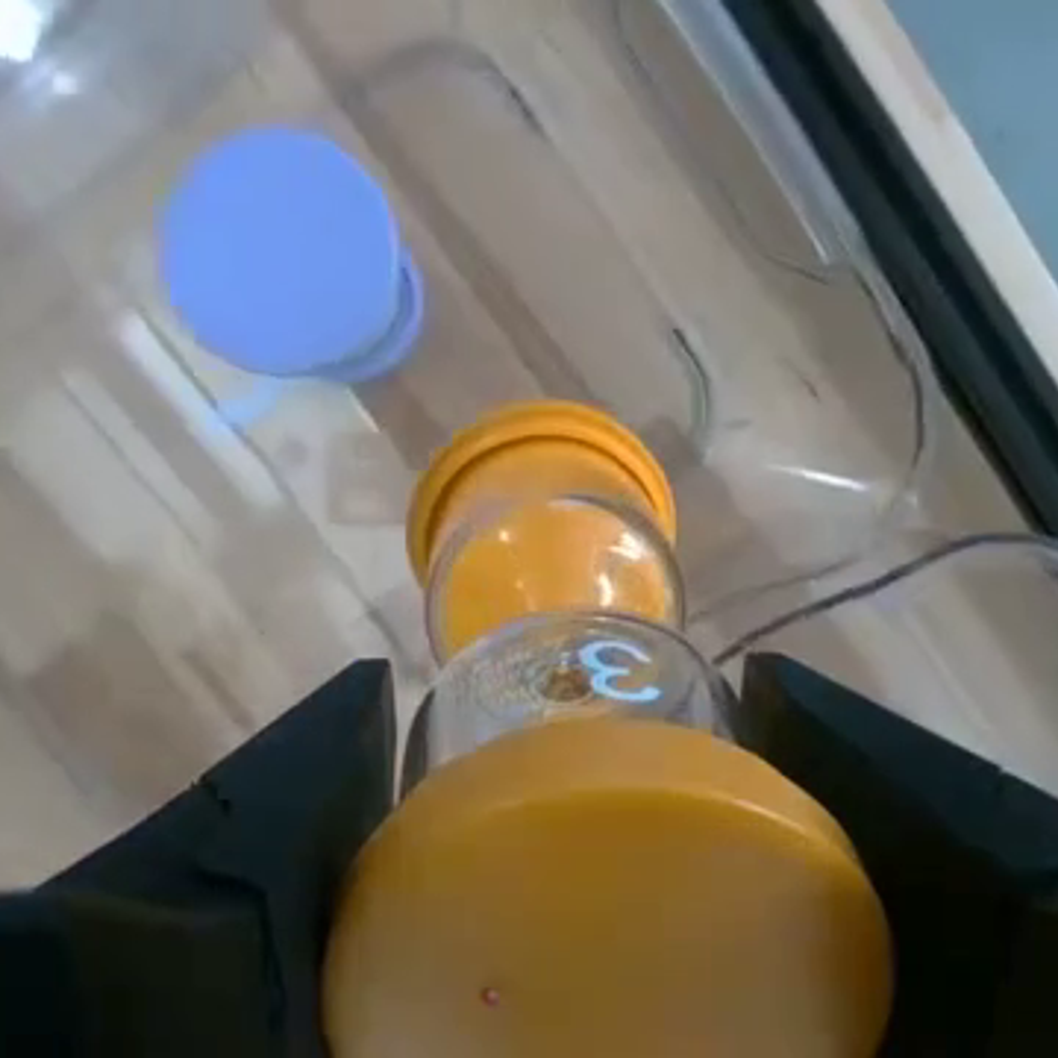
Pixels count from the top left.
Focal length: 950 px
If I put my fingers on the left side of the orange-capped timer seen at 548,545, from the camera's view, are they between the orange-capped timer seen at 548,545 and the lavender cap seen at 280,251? yes
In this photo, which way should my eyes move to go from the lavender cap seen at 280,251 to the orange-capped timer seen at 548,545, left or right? right
